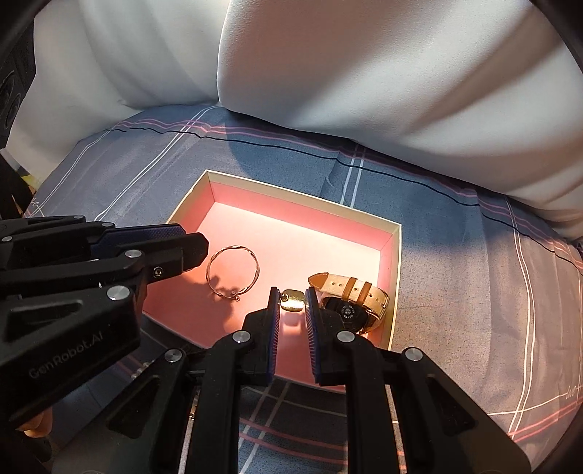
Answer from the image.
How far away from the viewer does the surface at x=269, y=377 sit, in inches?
2.6 inches
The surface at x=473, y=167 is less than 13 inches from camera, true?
Yes
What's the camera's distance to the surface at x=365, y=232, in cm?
21.1 centimetres
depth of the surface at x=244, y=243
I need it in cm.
22.5 centimetres
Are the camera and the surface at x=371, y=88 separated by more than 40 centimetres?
No
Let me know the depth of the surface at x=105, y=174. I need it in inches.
11.6 inches
